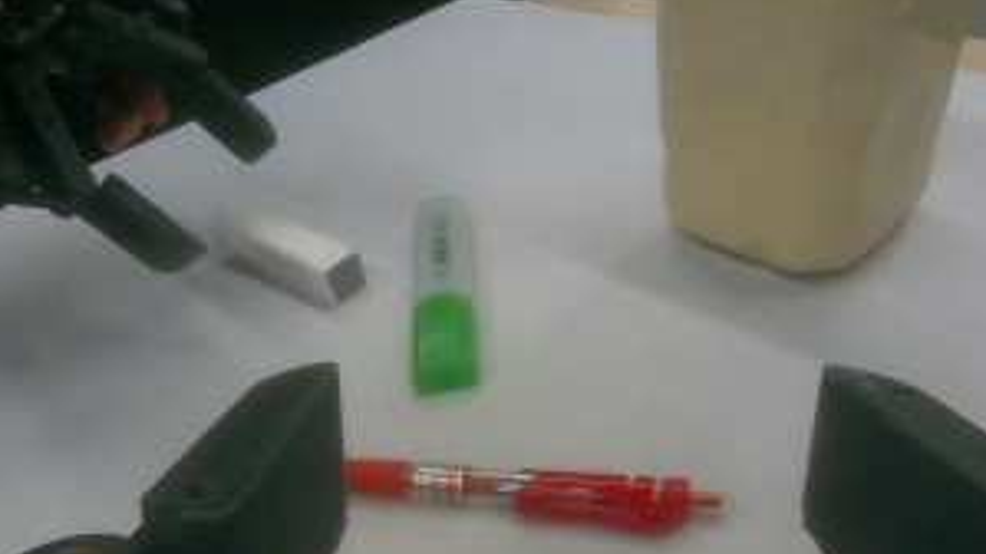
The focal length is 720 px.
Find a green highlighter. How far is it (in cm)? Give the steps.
Location: (446, 314)
Edge pixels: (417, 296), (473, 296)
Size in the image = 473 - 417 = 56 px
Real size ~ 2.2 cm
Depth = focal length * real size / size in the image = 720 * 2.2 / 56 = 28.3 cm
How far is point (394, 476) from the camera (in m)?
0.22
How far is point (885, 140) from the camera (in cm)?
23.2
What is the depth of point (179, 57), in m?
0.29
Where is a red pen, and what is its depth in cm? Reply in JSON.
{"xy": [644, 502], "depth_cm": 20.0}
